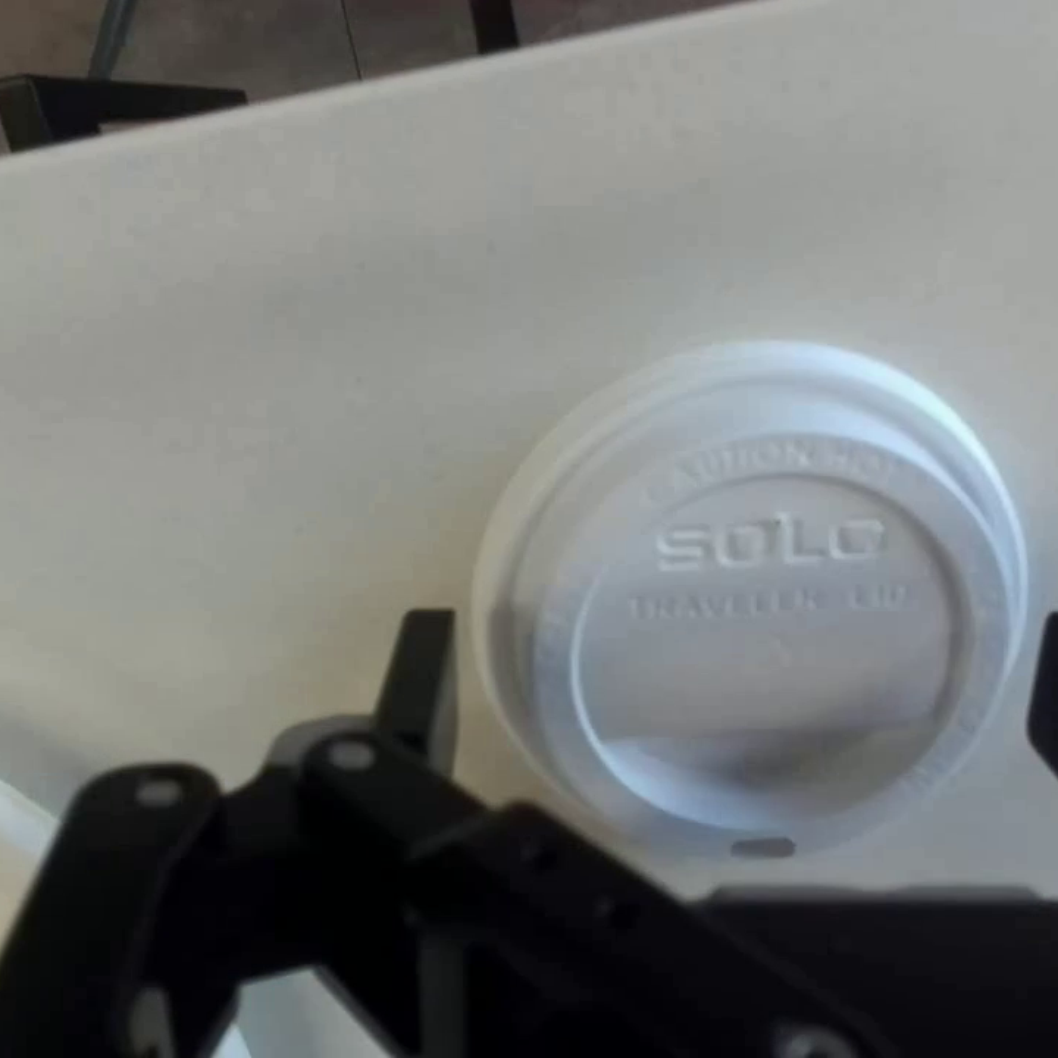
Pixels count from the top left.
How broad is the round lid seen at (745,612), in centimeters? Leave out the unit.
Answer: 8.9
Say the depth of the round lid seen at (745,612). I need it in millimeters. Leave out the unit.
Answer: 175
